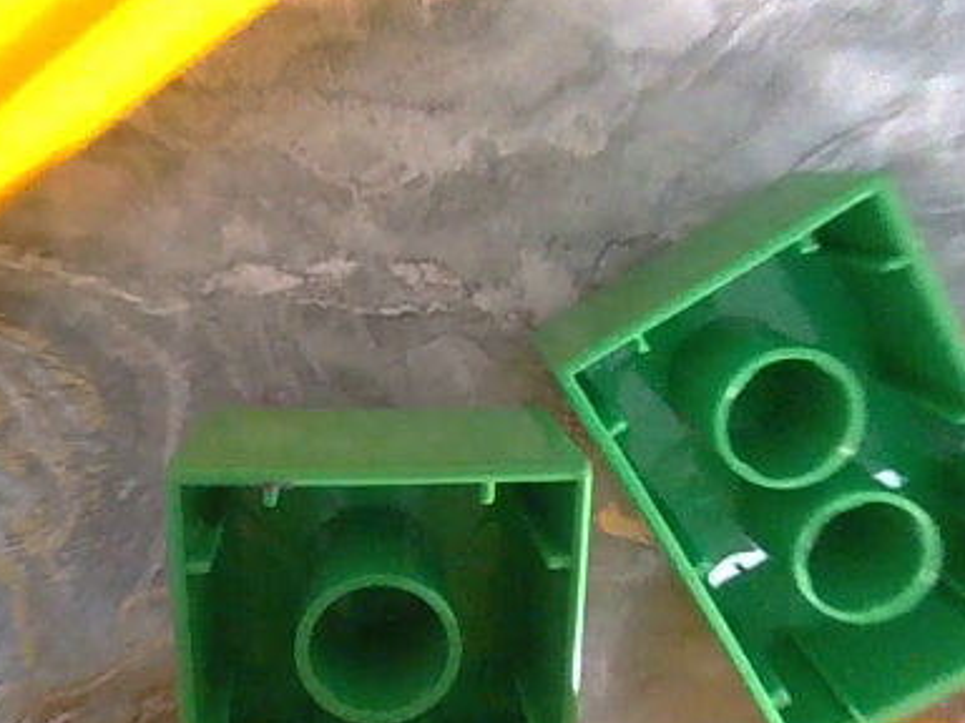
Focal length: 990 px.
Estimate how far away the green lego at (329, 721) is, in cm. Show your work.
Real span ≈ 3.0 cm
Endpoints: (182, 721), (574, 721)
Span in the image = 574 - 182 = 392 px
Distance from the camera = focal length * real span / span in the image = 990 * 3.0 / 392 = 7.6 cm
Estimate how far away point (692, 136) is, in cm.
10.3
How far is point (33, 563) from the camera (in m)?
0.12
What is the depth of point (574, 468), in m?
0.07
